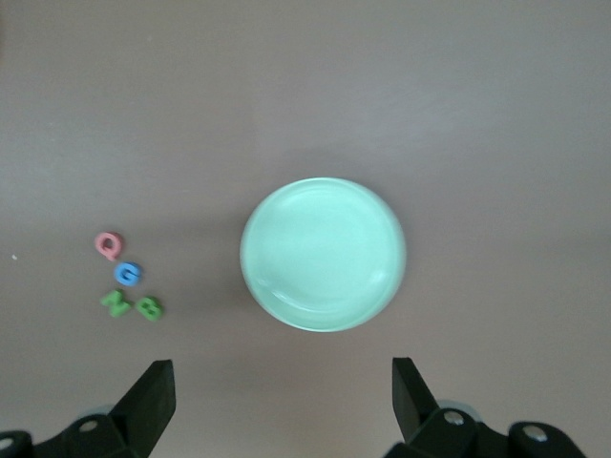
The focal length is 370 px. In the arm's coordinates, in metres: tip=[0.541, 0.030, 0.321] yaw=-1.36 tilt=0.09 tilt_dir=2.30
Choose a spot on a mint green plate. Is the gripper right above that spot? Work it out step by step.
Mint green plate: pixel (323, 247)
Going straight down, the gripper lands at: (315, 237)
Error right in the picture ≈ 0.010 m
Error up in the picture ≈ -0.013 m
Picture right, in the arm's axes = (cos(yaw), sin(yaw)) = (cos(-1.36), sin(-1.36)) = (0.209, -0.978)
Picture up, in the arm's axes = (-sin(yaw), cos(yaw)) = (0.978, 0.209)
Move = error right × picture right + error up × picture up = 0.010 × (0.209, -0.978) + (-0.013) × (0.978, 0.209) = (-0.011, -0.012) m
Target = tip + move = (0.541, 0.030) + (-0.011, -0.012) = (0.530, 0.018) m
Length of the move = √((-0.011)² + (-0.012)²) = 0.016 m
Lined up (within 0.02 m)? 0.016 < 0.02, so yes
